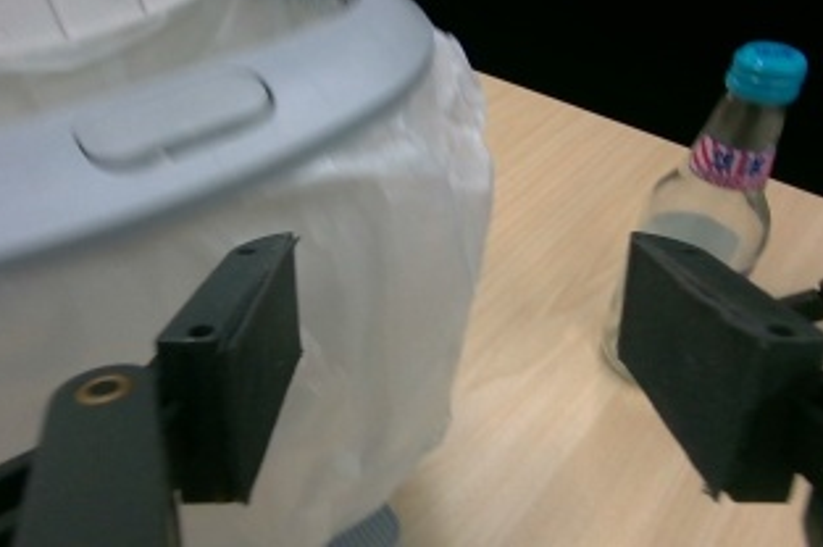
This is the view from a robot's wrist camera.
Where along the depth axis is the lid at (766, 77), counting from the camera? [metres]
0.236

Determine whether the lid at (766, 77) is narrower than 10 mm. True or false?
False.

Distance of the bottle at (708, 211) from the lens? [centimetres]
27.6

